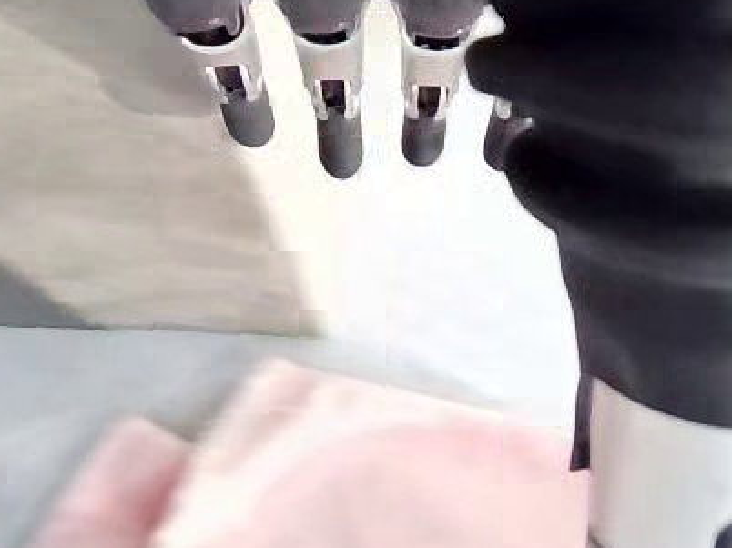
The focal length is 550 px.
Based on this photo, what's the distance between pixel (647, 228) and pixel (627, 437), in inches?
approx 1.2 in
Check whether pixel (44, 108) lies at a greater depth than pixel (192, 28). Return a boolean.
True
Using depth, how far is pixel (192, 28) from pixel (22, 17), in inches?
They're about 1.4 in apart.
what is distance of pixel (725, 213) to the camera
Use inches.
Maybe 2.0 in.
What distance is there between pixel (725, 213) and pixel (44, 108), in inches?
About 6.1 in apart.
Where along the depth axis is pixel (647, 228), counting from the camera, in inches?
I'd estimate 2.1 in.
